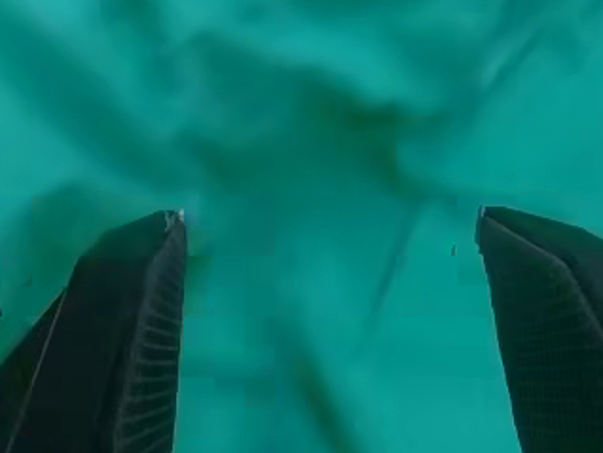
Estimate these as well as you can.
**Along the viewing direction, how far away is pixel 594,254?
A. 8.2 cm
B. 3.8 cm**
A. 8.2 cm

**Less than 3 cm from the camera: is that where pixel 594,368 is?
A. No
B. Yes**
A. No

**Please report the distance between the lens and pixel 76,351.
A. 28.7 cm
B. 3.4 cm
C. 7.0 cm
D. 14.1 cm**
C. 7.0 cm

**What distance separates pixel 594,368 from pixel 76,351?
A. 19.4 cm
B. 9.7 cm
C. 38.9 cm
D. 4.8 cm**
D. 4.8 cm

**So how far away from us is pixel 584,395 in this picture?
A. 3.6 cm
B. 7.4 cm
C. 14.9 cm**
B. 7.4 cm

